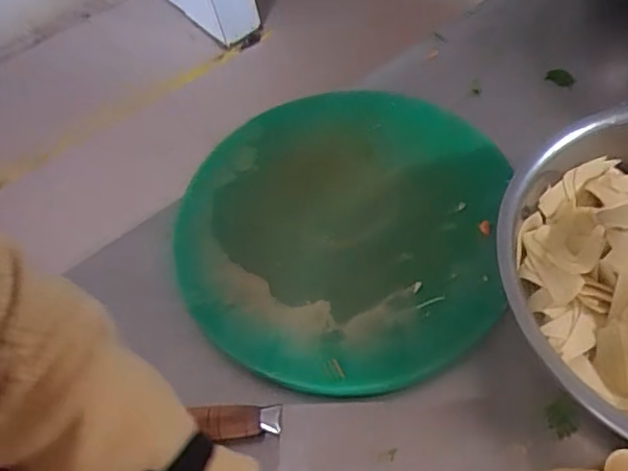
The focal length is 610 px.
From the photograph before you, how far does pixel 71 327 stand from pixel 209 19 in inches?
80.47

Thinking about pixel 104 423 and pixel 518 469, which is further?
pixel 518 469

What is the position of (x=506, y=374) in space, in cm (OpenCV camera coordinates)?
(19.6, 14.1, 61.1)

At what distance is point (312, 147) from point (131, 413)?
0.491 m

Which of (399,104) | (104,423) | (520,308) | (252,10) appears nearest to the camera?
(104,423)

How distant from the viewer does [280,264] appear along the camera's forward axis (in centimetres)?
69.7

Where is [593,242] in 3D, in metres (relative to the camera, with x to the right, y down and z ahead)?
(0.290, 0.007, 0.620)

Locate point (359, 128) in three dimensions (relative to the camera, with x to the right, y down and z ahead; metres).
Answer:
(0.061, -0.141, 0.803)

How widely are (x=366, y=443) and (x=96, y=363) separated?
32.6 centimetres

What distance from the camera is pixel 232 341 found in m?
0.658

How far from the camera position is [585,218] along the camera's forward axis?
653 mm

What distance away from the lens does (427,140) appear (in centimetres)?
77.7

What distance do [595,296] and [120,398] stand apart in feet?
1.496

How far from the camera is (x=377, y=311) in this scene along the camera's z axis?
650 mm

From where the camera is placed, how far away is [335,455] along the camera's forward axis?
0.596 m

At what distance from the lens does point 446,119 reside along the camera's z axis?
78.8 cm

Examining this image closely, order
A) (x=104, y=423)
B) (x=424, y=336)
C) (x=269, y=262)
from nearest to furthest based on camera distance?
(x=104, y=423) < (x=424, y=336) < (x=269, y=262)

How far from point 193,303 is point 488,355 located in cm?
32.7

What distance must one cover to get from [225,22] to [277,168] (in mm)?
1553

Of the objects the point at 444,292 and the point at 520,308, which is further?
the point at 444,292

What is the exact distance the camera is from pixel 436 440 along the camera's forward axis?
598mm

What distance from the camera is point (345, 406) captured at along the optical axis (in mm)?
621

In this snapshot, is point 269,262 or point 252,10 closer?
point 269,262
